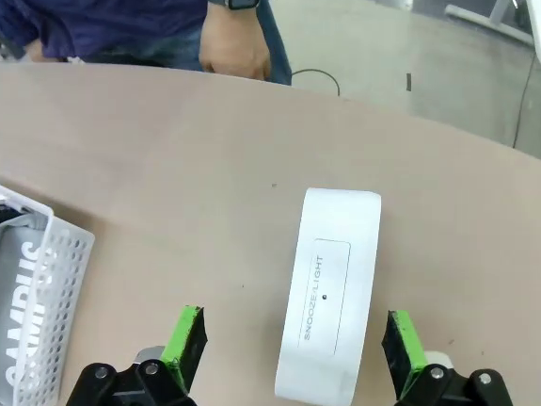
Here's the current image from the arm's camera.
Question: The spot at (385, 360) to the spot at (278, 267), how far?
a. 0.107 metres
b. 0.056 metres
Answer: a.

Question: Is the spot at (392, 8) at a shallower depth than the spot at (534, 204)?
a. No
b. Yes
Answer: a.

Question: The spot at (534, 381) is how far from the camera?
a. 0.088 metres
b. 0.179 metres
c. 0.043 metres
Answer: b.

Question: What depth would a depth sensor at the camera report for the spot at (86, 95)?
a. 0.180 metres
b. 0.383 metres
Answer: b.

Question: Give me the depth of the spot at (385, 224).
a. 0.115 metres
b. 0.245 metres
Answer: b.

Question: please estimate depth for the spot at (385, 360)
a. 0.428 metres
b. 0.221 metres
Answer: b.

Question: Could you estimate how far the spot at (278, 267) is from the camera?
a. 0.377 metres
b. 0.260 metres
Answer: b.

